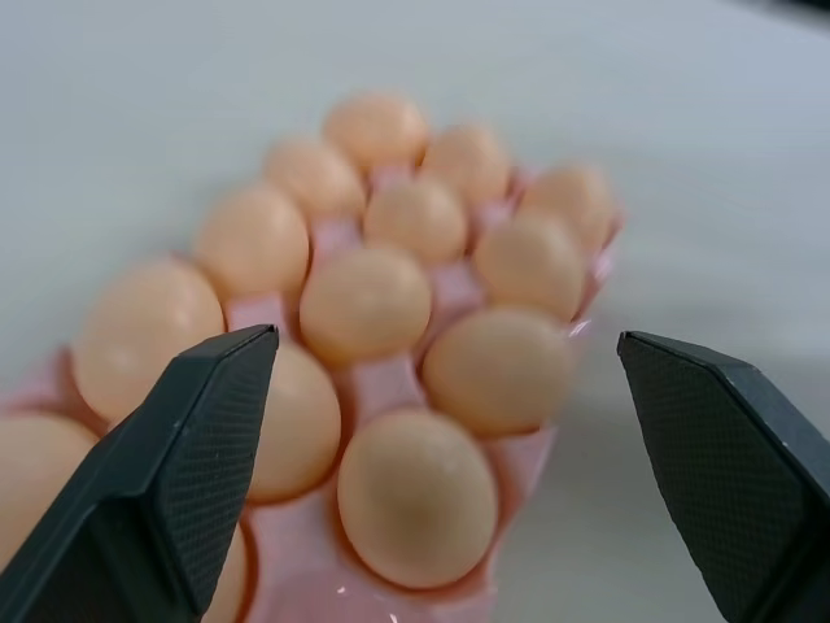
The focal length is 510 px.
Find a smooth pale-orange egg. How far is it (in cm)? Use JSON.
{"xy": [416, 483], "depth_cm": 11.1}
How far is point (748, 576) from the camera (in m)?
0.065
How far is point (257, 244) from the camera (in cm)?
16.1
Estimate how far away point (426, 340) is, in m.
0.154
